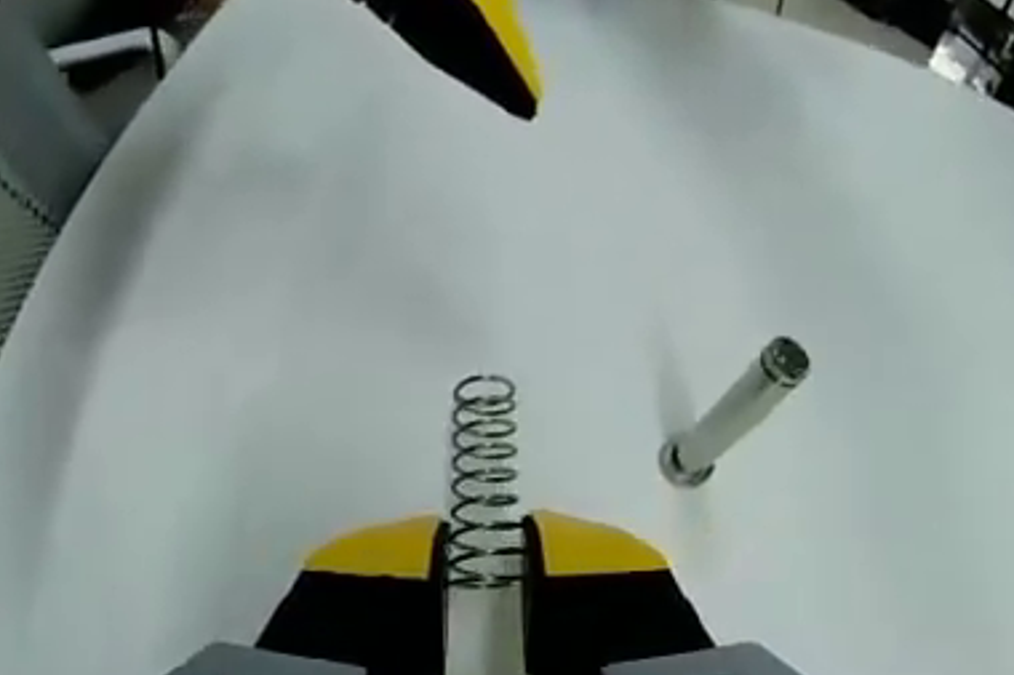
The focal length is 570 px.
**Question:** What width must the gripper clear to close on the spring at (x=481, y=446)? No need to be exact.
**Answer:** Best guess: 18mm.

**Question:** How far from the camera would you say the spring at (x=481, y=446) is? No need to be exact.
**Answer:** 149mm from the camera.

